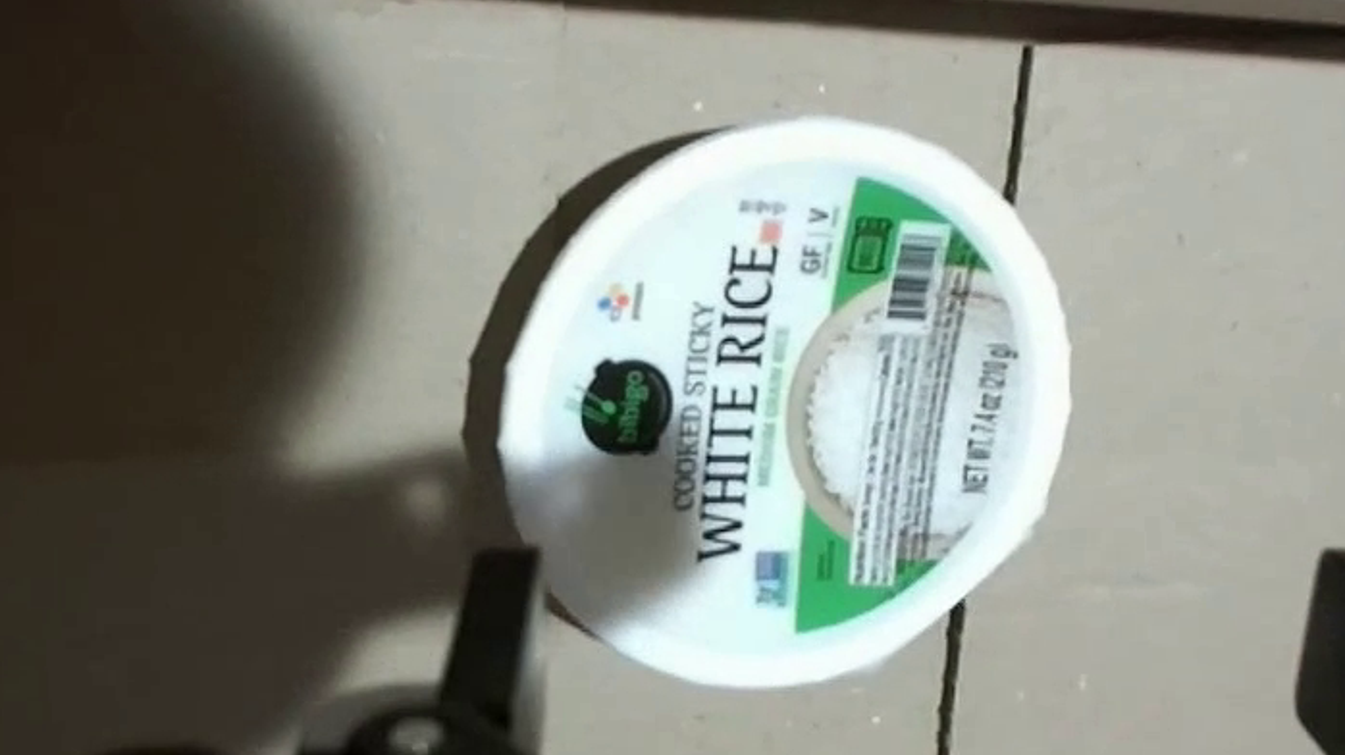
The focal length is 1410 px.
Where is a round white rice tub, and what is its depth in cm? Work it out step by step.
Location: (781, 409)
Edges: (467, 443), (1071, 366)
Span in pixels = sqrt((1071 - 467)**2 + (443 - 366)**2) = 609 px
True span ~ 14.6 cm
Depth = focal length * true span / span in pixels = 1410 * 14.6 / 609 = 33.8 cm
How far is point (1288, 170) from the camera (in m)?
0.369
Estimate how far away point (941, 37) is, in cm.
34.2
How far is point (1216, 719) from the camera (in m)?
0.415
